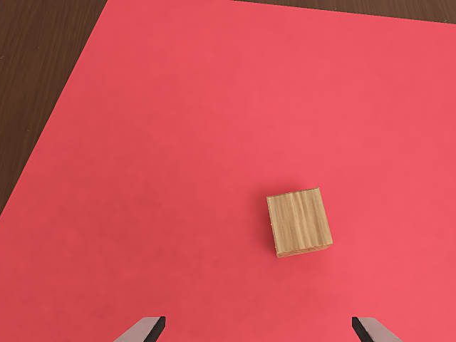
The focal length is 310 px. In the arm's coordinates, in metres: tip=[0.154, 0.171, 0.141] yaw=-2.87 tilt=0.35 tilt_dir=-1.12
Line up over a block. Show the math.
Block: at (298, 222)
Spot straight below the gripper: (263, 312)
Offset right in the image ≈ 0.020 m
Offset up in the image ≈ 0.044 m
Image right, in the arm's axes = (cos(yaw), sin(yaw)) = (cos(-2.87), sin(-2.87)) = (-0.963, -0.268)
Image up, in the arm's axes = (-sin(yaw), cos(yaw)) = (0.268, -0.963)
Move = offset right × image right + offset up × image up = 0.020 × (-0.963, -0.268) + 0.044 × (0.268, -0.963) = (-0.007, -0.048) m
Target = tip + move = (0.154, 0.171) + (-0.007, -0.048) = (0.147, 0.123) m
Distance to move = √((-0.007)² + (-0.048)²) = 0.049 m
Already lined up (within 0.02 m)? 0.049 ≥ 0.02, so no
